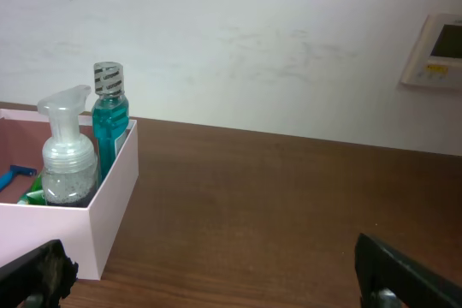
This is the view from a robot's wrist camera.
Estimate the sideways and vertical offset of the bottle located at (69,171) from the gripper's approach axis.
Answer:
left: 11.0cm; down: 4.0cm
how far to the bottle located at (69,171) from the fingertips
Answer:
17.7cm
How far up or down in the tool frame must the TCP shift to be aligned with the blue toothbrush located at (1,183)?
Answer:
down: 12.0cm
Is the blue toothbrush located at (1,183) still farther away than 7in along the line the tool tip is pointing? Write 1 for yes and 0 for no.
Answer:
1
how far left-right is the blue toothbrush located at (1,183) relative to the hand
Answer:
left: 27.0cm
